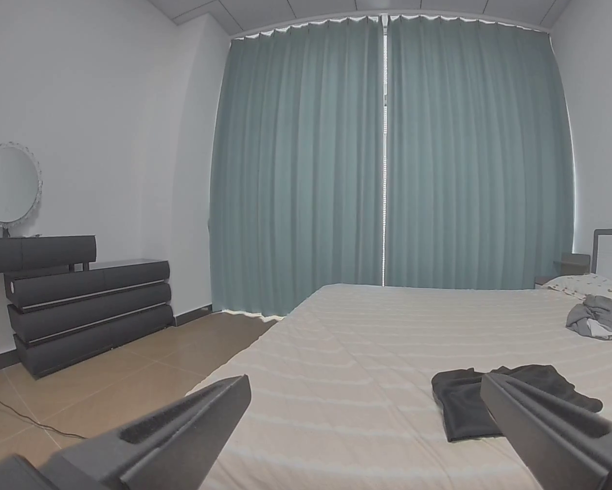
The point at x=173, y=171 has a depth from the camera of 2007 millimetres.
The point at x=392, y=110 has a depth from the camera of 1866 millimetres.
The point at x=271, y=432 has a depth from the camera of 359 millimetres.
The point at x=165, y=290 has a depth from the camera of 1979 millimetres.
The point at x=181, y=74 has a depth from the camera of 1972 millimetres.
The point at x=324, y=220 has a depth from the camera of 2090 millimetres.
